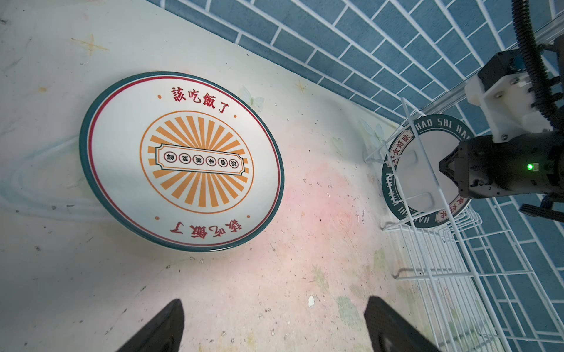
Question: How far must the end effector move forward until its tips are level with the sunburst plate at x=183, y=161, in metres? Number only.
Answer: 0.153

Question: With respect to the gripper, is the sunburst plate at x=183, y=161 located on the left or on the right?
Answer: left

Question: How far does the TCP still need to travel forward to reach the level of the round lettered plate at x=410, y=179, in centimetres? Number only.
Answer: 27.7

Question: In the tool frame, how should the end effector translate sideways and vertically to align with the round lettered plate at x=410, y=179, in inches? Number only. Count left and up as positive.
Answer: (-10.3, -2.3)

